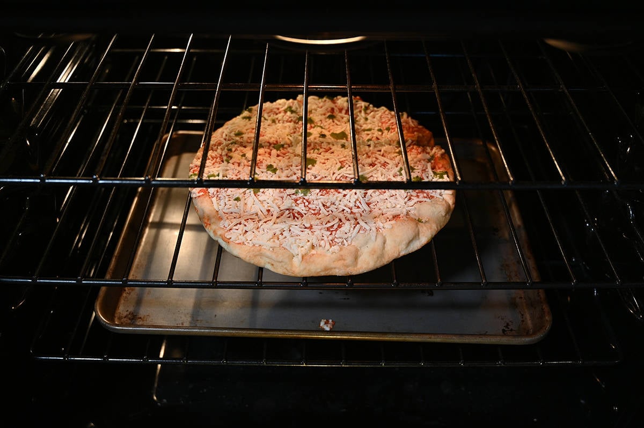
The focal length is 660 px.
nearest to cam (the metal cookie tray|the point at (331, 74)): metal cookie tray
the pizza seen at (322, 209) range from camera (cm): 66.1
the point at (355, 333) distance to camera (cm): 66.6
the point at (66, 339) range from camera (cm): 70.3
